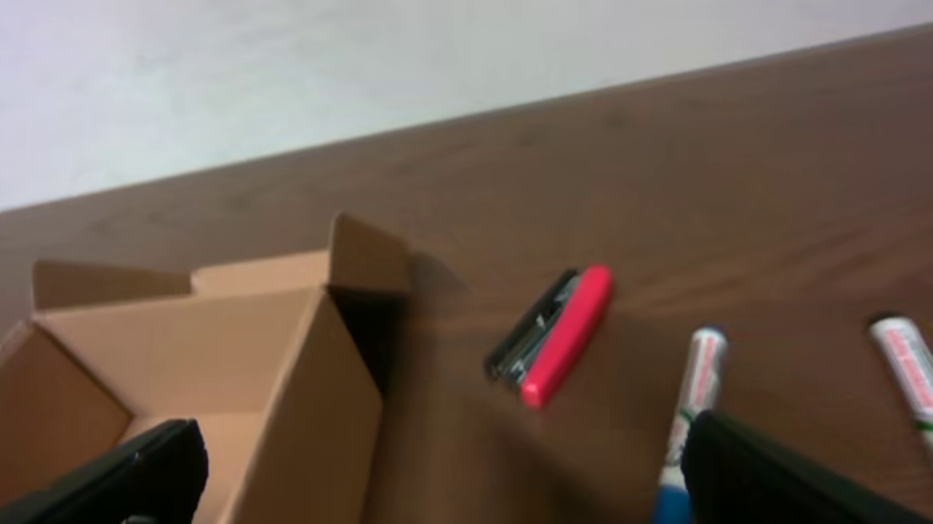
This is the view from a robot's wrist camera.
How big is the sideways gap from the hand to the box at [216, 345], and which way?
left by 12.7 centimeters
Compute the distance along the gripper's forward axis from the finger tips to the box at [216, 345].
16.6 centimeters
